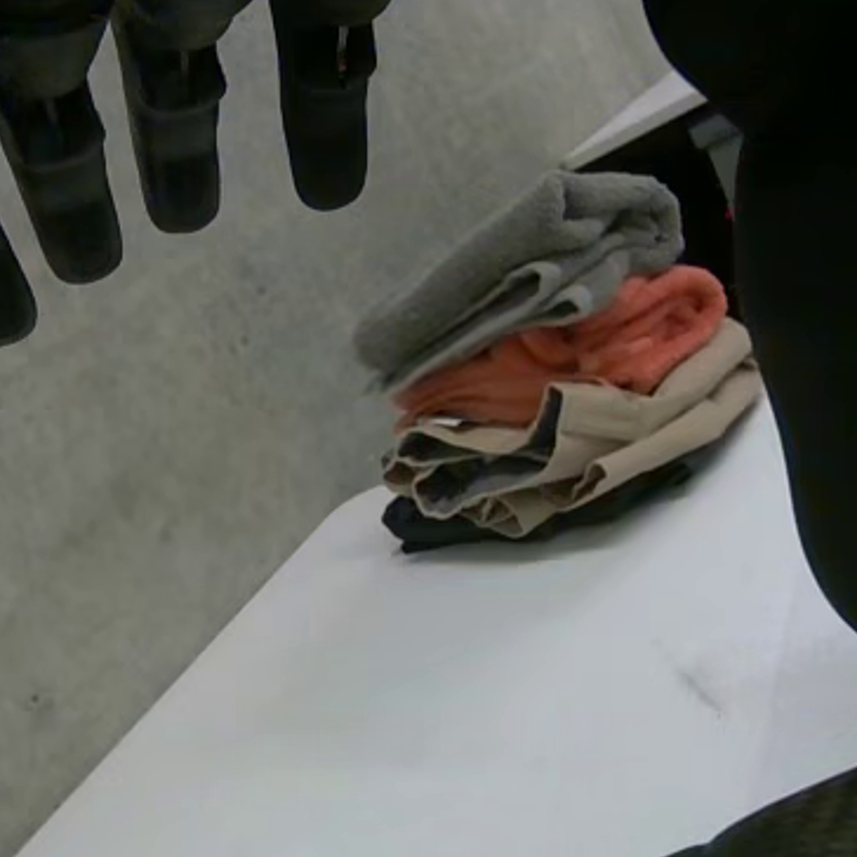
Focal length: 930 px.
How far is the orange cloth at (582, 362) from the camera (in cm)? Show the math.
Real size ~ 20.0 cm
Edges: (467, 418), (724, 295)
Size in the image = sqrt((724 - 467)**2 + (418 - 295)**2) = 285 px
Distance from the camera = focal length * real size / size in the image = 930 * 20.0 / 285 = 65.3 cm
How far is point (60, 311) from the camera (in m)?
0.827
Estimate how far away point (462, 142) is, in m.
1.456
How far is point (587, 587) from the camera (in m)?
0.586
